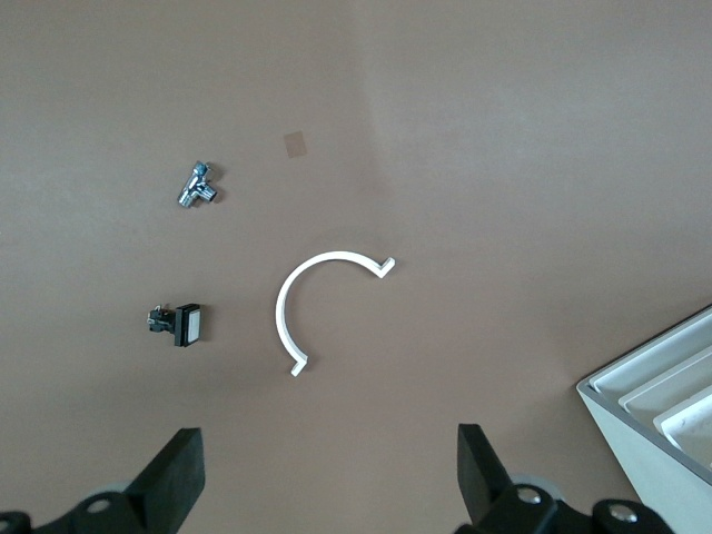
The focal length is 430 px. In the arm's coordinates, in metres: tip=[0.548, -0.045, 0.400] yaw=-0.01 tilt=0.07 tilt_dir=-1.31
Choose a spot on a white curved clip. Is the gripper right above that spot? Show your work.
White curved clip: pixel (347, 256)
Going straight down, the gripper lands at: (346, 272)
Gap right in the picture: about 0.003 m
Gap up in the picture: about 0.022 m
Picture right, in the arm's axes = (cos(yaw), sin(yaw)) = (cos(-0.01), sin(-0.01)) = (1.000, -0.010)
Picture up, in the arm's axes = (-sin(yaw), cos(yaw)) = (0.010, 1.000)
Move = gap right * picture right + gap up * picture up = 0.003 * (1.000, -0.010) + 0.022 * (0.010, 1.000) = (0.003, 0.022) m
New position = tip + move = (0.548, -0.045) + (0.003, 0.022) = (0.551, -0.023) m
Distance to move = sqrt(0.003^2 + 0.022^2) = 0.022 m
Lined up (within 0.02 m)? 0.022 >= 0.02, so no
